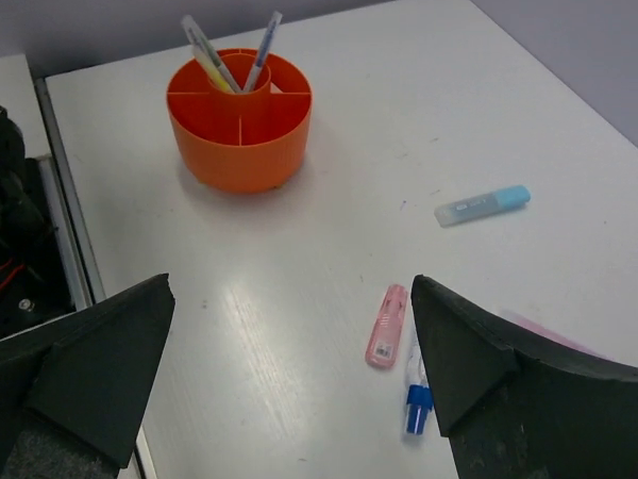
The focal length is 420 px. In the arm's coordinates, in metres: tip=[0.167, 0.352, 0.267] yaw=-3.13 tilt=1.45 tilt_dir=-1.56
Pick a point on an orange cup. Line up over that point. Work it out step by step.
Orange cup: pixel (249, 136)
Spot straight below the gripper: (282, 414)
Gap right in the image: about -0.046 m
Gap up in the image: about 0.256 m
Image right, in the arm's axes = (cos(yaw), sin(yaw)) = (cos(-3.13), sin(-3.13)) = (-1.000, -0.012)
Image up, in the arm's axes = (-sin(yaw), cos(yaw)) = (0.012, -1.000)
Move = gap right * image right + gap up * image up = -0.046 * (-1.000, -0.012) + 0.256 * (0.012, -1.000) = (0.049, -0.255) m
Target = tip + move = (0.167, 0.352) + (0.049, -0.255) = (0.216, 0.097) m
Distance to move = sqrt(0.049^2 + (-0.255)^2) = 0.260 m
Lined up before the move (within 0.02 m)? 0.260 >= 0.02, so no
